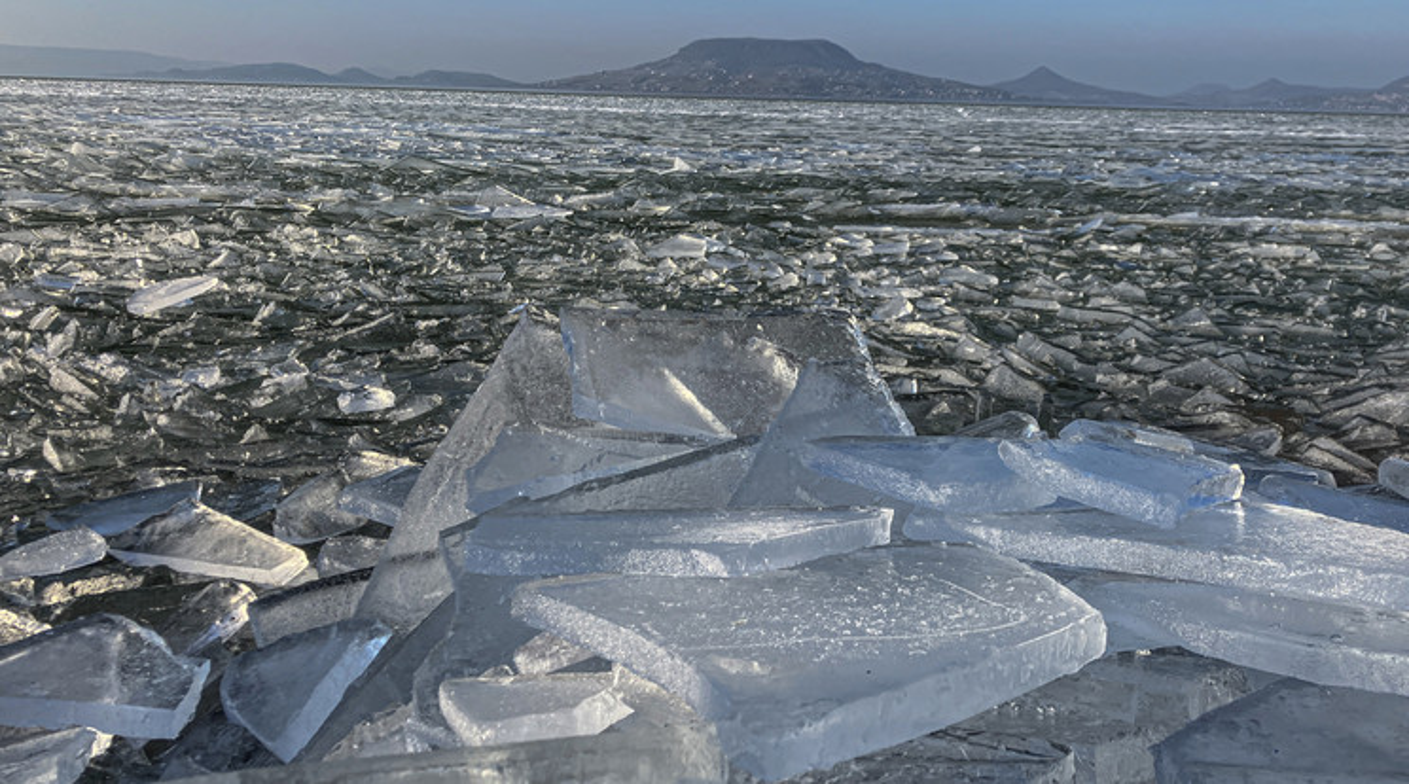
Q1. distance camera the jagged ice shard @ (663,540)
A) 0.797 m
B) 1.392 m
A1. B)

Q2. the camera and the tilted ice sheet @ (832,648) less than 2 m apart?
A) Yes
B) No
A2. A)

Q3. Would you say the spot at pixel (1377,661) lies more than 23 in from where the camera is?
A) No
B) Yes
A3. B)

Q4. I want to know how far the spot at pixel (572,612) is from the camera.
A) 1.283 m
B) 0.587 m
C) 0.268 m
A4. A)

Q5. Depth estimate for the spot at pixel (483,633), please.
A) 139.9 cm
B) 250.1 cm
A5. A)

